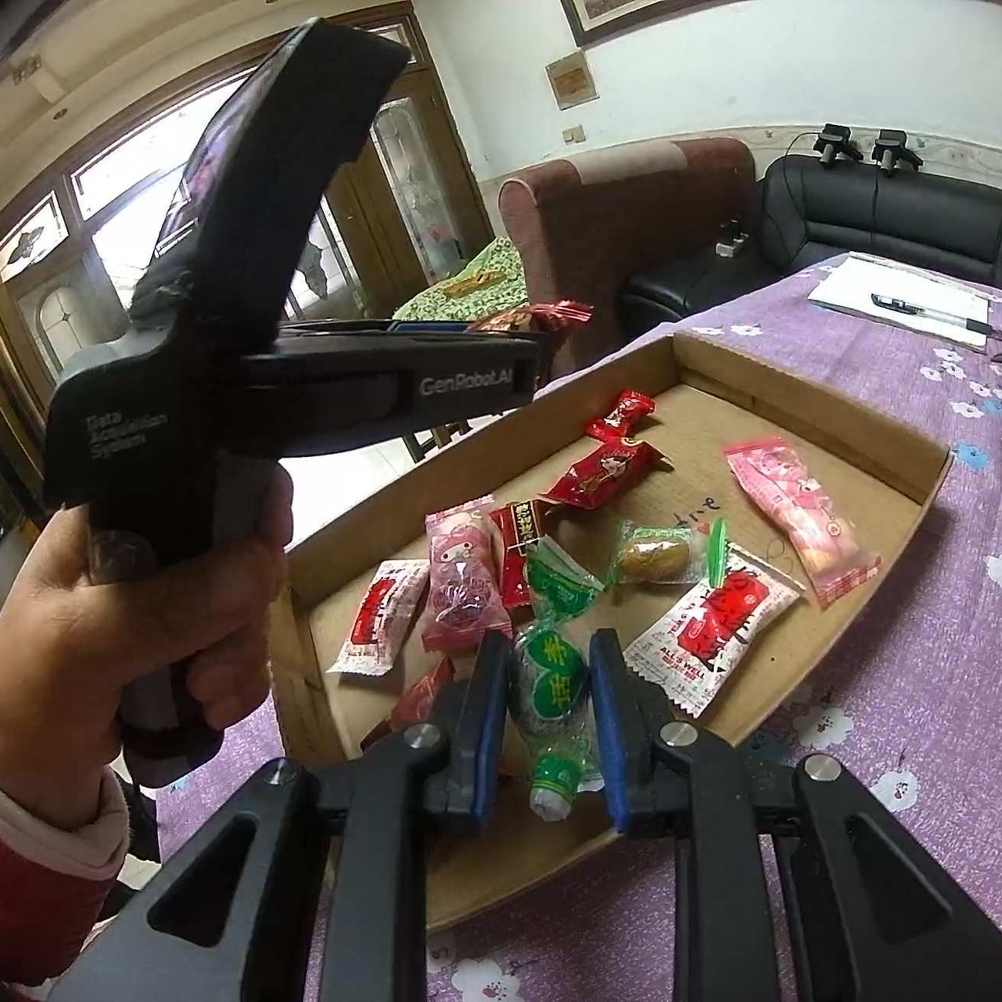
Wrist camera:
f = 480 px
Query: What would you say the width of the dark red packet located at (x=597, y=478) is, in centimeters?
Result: about 2.5 centimeters
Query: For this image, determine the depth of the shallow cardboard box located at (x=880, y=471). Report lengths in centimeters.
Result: about 20.3 centimeters
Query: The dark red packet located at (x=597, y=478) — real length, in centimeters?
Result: about 5.5 centimeters
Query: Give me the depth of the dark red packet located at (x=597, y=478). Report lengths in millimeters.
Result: about 239 millimeters
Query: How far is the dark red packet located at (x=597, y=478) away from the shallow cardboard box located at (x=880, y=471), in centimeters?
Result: about 15.3 centimeters
